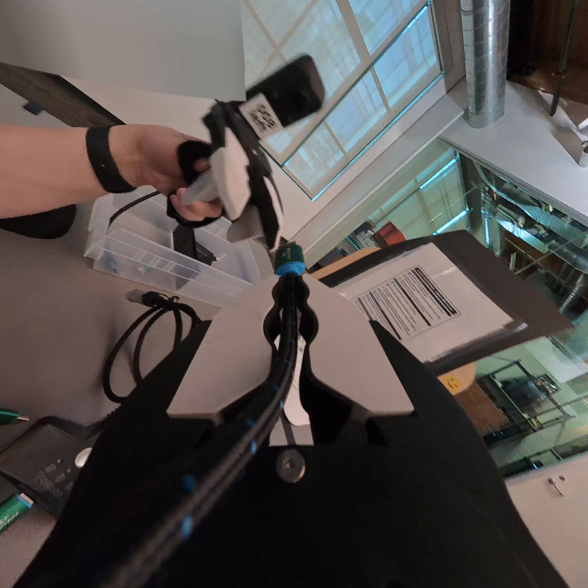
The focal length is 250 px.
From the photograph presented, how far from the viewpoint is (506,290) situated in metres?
0.476

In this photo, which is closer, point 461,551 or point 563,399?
point 461,551

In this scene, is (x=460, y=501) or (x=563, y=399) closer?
(x=460, y=501)

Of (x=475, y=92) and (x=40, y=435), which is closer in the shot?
(x=40, y=435)

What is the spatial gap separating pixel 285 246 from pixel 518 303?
0.515 meters

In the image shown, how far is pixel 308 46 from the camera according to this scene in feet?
7.650

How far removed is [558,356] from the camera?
4.735 m

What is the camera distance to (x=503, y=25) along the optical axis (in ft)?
6.569

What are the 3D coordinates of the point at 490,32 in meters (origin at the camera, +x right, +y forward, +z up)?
(1.605, 2.019, 2.144)

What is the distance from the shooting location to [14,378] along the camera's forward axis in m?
0.245

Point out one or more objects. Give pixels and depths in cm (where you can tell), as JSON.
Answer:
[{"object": "black braided HDMI cable", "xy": [286, 343]}, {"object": "coiled black cable", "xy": [143, 343]}, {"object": "paper sheet", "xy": [429, 305], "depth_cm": 45.9}, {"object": "black switch", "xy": [41, 458], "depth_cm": 19.0}]

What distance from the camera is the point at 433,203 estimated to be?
455.1 centimetres

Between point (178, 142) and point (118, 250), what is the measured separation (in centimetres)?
21.1

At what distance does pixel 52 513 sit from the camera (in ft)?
0.654

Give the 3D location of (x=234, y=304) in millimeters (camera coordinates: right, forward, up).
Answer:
(-25, 104, -4)

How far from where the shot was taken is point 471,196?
459.2 cm

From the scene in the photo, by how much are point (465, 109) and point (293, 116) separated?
12.295 ft

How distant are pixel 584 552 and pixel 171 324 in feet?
14.030
